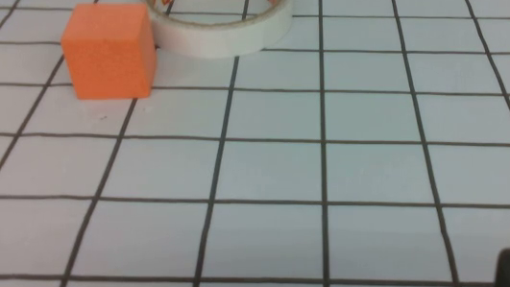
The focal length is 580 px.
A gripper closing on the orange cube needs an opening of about 0.05 metres.
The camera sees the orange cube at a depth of 0.27 metres.
